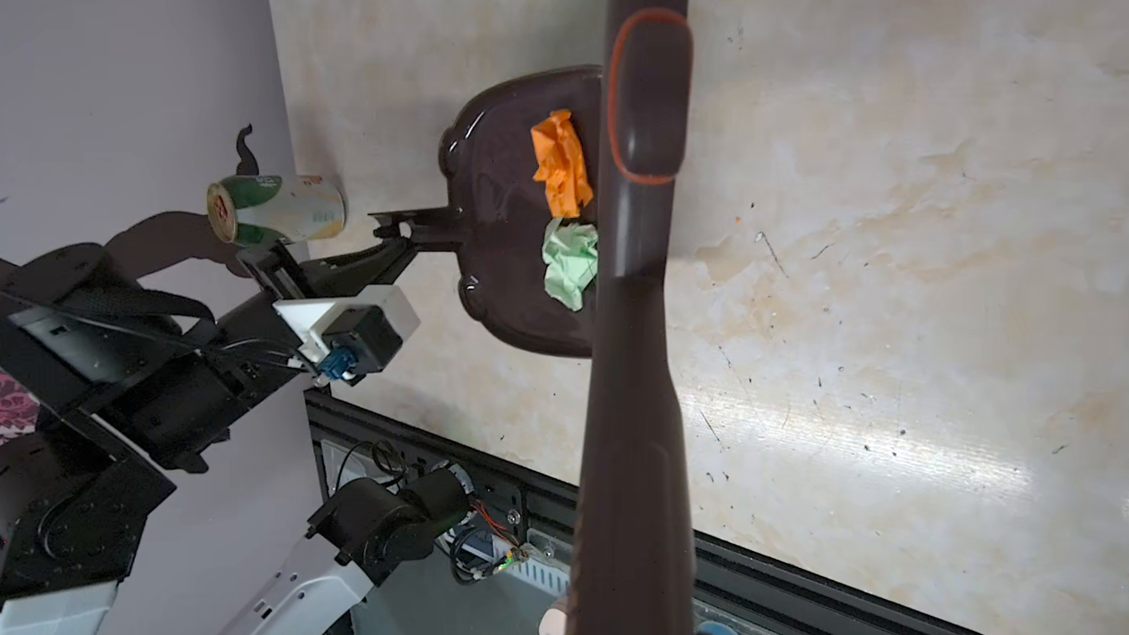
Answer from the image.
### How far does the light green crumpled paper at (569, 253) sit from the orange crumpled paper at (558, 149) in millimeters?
58 mm

